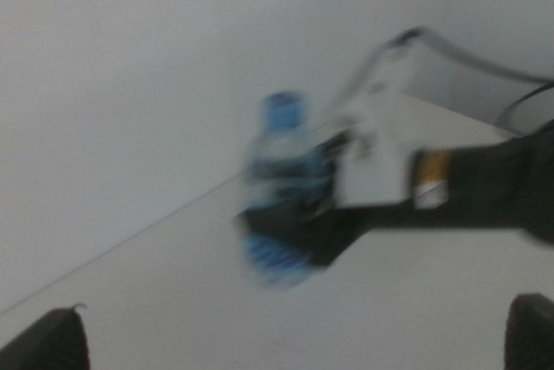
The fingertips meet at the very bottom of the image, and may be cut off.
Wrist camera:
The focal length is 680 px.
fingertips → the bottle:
36.6 centimetres.
